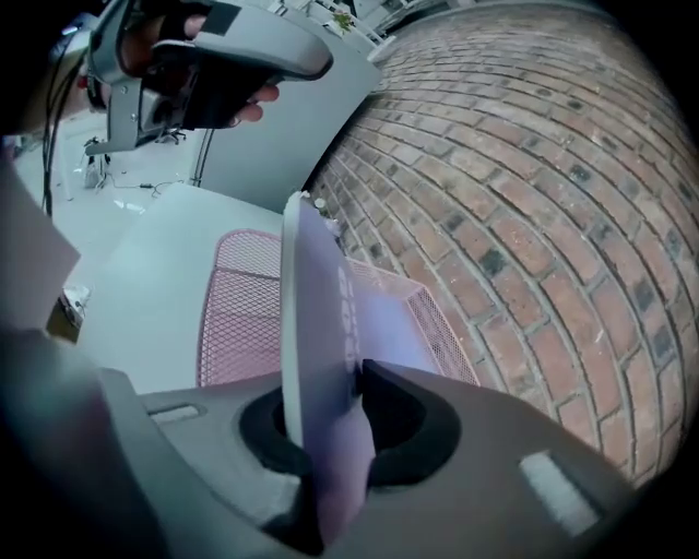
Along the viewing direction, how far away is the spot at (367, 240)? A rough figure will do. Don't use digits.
four hundred fifty-seven millimetres
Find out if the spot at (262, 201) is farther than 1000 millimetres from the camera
no
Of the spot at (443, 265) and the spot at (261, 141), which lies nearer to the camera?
the spot at (443, 265)
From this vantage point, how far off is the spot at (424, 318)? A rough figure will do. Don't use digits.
two hundred ninety-six millimetres
